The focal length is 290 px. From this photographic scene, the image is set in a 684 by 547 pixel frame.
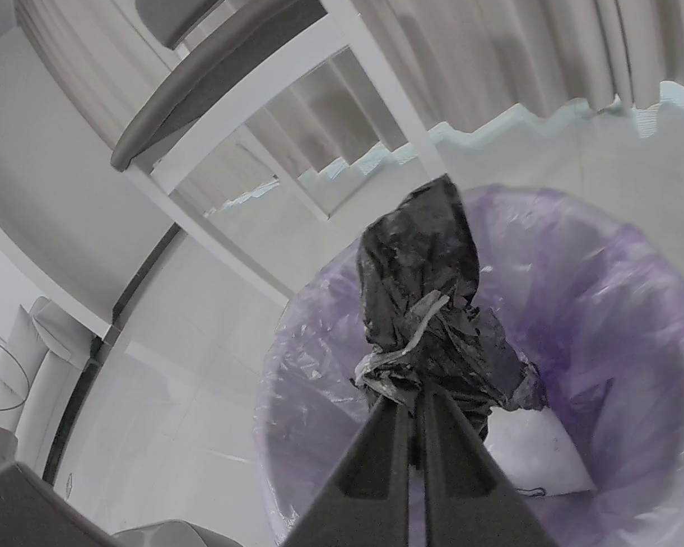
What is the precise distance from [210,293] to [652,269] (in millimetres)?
1211

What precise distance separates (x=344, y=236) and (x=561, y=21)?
67.6 cm

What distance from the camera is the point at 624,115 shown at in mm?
338

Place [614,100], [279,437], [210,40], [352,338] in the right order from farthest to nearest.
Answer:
1. [614,100]
2. [210,40]
3. [352,338]
4. [279,437]

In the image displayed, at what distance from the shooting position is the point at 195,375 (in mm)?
803

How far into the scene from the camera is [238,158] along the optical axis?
1.428 m

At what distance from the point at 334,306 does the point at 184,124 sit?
296 millimetres

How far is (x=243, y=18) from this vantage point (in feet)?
0.723

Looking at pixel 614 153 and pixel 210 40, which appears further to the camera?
pixel 614 153

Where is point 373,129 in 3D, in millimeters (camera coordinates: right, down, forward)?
(80, -412, 768)

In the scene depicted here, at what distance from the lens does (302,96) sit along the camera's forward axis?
2.551ft

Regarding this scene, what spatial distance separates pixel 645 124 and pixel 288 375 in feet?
2.237

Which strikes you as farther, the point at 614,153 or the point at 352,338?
the point at 614,153

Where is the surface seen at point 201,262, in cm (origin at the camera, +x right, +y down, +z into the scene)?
(-73.8, -4.7, 149.0)

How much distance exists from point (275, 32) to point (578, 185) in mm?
490

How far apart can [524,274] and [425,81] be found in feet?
2.256

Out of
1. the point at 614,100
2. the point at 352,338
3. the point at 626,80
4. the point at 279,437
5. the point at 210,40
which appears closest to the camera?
the point at 279,437

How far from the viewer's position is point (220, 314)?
36.35 inches

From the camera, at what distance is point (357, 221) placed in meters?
0.729

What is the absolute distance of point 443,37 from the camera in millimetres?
461

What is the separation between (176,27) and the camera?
1.542ft

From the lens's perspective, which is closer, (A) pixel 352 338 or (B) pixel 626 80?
(A) pixel 352 338

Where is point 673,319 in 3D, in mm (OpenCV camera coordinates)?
(112, 21, 59)
